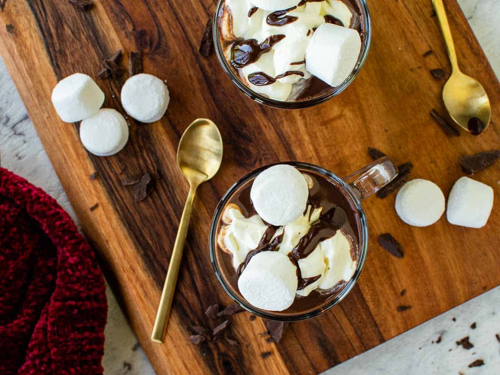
**Question:** At what distance from the camera does the chocolate chunk seen at (207, 40) appear (inches)? A rough figure will do.
**Answer:** 16

**Question:** How far is the glass mug handle seen at (372, 177) from where the picture was taken (inches)? A rough figure will do.
**Answer:** 15

**Question:** Does the gold spoon seen at (195, 172) fall at a range of less than 30 inches from the camera?
**Answer:** yes

**Question:** Camera distance of the surface at (293, 29) (inches)? A rough figure will do.
**Answer:** 14

**Question:** How far does the glass mug seen at (354, 198) lie from the point of view of this shot (inches)? A rough figure will do.
**Answer:** 15

**Question:** For this image, determine the depth of the spoon handle seen at (172, 272). Give it in inches. A rough figure will do.
**Answer:** 16

**Question:** how far the surface at (470, 283) from the marshmallow seen at (333, 53)
Give it in inches. A rough figure will do.
**Answer:** 7

